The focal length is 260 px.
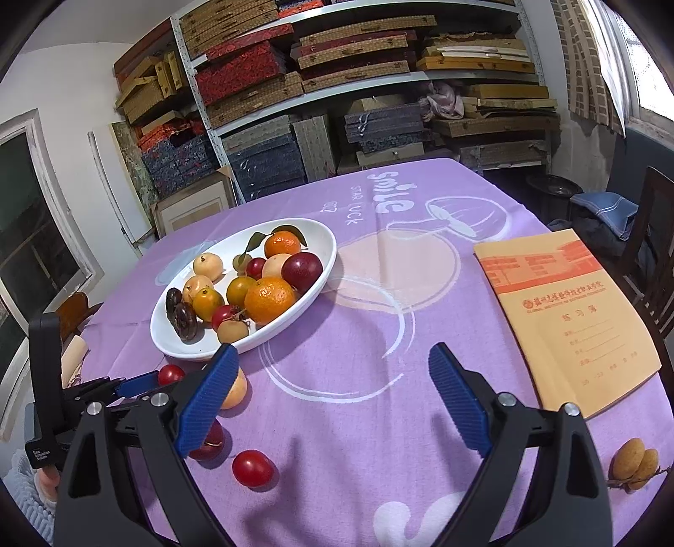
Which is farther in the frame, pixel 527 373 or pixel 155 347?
pixel 155 347

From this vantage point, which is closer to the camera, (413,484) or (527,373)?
(413,484)

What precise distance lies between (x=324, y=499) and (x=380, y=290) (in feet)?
0.643

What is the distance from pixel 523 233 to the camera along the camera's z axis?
0.850 ft

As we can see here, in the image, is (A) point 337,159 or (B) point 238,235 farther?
(A) point 337,159

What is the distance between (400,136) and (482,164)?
0.441m

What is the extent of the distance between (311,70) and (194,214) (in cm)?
103.2

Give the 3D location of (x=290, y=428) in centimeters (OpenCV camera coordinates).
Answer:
(-3.1, 11.1, 16.4)

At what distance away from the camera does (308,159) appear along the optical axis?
127.5 cm

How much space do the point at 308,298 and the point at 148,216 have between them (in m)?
1.712

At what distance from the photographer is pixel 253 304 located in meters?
0.225

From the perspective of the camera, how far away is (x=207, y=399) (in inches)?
3.05

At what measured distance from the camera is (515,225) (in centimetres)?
27.4

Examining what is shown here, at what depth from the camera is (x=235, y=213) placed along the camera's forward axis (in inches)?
25.49

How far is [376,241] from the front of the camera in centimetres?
33.5

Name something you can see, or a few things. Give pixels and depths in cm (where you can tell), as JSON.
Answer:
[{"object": "plate", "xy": [327, 264], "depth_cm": 25.2}, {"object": "dark chair", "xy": [649, 236]}, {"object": "orange exercise book", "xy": [565, 312]}]

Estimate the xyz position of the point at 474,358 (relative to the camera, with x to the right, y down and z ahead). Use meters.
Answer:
(0.107, 0.061, 0.167)

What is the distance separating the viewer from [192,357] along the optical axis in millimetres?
197
